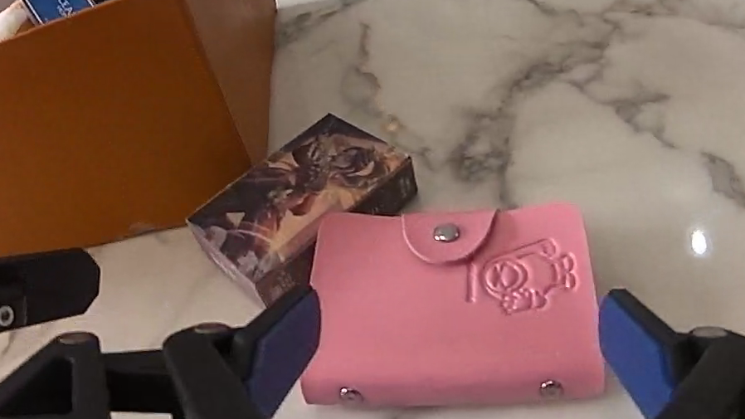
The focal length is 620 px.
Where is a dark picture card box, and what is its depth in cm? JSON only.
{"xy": [308, 211], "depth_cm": 24.2}
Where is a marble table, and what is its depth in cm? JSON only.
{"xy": [640, 108], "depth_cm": 30.7}
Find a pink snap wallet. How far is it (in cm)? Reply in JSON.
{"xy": [461, 307], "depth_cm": 20.6}
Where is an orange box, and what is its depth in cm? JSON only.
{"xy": [58, 124], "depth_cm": 22.6}
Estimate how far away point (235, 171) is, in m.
0.265
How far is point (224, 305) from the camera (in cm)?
24.0
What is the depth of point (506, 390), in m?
0.188
